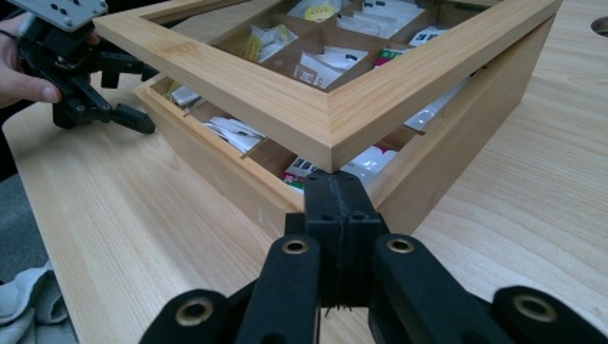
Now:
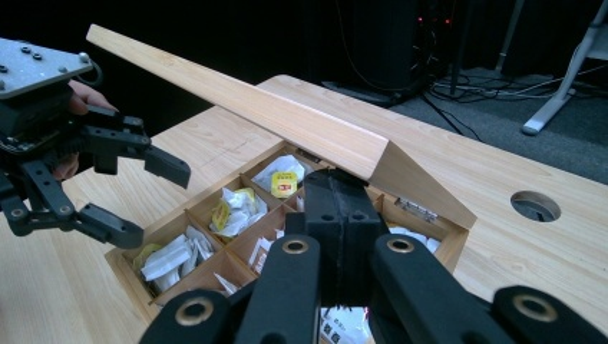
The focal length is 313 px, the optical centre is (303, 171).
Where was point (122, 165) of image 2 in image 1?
[142, 54]
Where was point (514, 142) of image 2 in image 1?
hidden
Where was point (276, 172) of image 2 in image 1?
[309, 8]
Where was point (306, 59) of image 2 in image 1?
out of view
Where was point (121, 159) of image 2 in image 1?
[140, 50]
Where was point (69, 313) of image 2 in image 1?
[107, 170]
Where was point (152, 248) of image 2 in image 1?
[181, 84]
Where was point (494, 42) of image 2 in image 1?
out of view
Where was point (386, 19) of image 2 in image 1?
out of view
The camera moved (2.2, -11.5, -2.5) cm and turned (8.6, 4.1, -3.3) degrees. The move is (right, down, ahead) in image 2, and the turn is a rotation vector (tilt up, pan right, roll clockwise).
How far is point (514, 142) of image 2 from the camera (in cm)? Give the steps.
Match in image 1: hidden, so can't triangulate
Depth by eye ≈ 146.4 cm
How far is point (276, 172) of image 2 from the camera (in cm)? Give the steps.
Match in image 1: (309, 8)
Lens distortion: small
Corrected for the turn = (309, 8) rotated by (-8.6, -4.1, 3.3) degrees = (294, 64)
Shift in y = 64 − 172 = -108 px
Pixels from centre = 64 − 171 = -107 px
Depth = (focal length × move down − pixels from centre × move ahead) / shift = (313 × (-11.5) − (-107) × (-2.5)) / (-108) = (-3599.5 − 267.5) / (-108) = -3867 / (-108) = 35.8 cm
